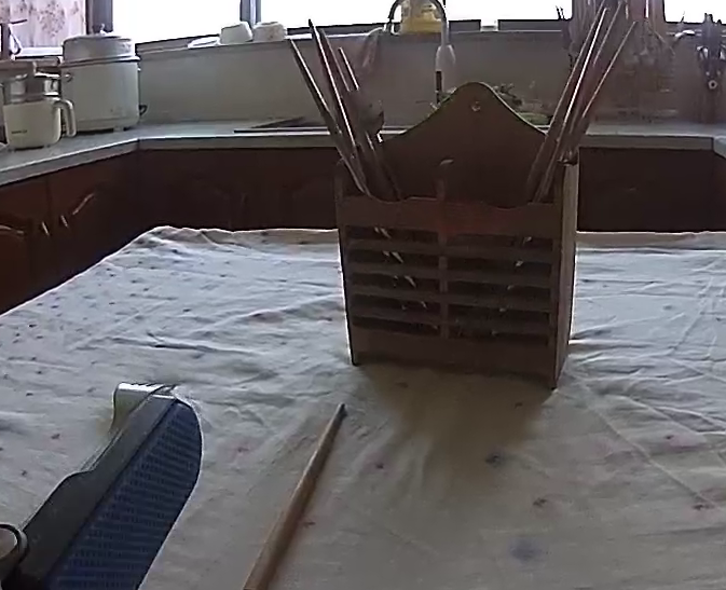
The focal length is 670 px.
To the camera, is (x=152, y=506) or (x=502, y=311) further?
(x=502, y=311)

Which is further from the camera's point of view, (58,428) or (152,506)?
(58,428)

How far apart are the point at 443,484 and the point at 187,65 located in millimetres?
2179

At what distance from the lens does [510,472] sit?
0.32m

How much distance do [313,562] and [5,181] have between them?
4.160 ft

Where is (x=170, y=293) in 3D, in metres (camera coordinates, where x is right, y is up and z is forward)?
(-0.182, -0.002, 0.611)

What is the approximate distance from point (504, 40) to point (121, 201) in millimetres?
1180

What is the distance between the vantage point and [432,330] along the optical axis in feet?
1.41

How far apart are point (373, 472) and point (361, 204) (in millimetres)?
173

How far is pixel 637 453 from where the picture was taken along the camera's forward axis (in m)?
0.32

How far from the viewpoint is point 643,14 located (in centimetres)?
152.5

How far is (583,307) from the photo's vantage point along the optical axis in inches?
20.61

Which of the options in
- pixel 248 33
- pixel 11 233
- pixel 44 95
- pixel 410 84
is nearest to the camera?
pixel 11 233

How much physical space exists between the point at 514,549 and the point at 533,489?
4.7 centimetres

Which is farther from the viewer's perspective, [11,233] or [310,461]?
[11,233]

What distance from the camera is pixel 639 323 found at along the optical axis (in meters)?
0.48

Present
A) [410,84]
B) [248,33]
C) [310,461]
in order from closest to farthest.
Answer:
[310,461]
[410,84]
[248,33]

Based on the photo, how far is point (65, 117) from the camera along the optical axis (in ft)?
5.49

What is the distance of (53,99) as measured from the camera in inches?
62.35

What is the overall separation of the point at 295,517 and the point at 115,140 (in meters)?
1.61

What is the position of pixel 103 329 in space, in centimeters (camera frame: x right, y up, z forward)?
(-21.8, -3.3, 52.7)

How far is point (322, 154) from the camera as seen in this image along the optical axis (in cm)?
153.4

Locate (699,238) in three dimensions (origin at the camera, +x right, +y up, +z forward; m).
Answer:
(0.366, 0.055, 0.660)
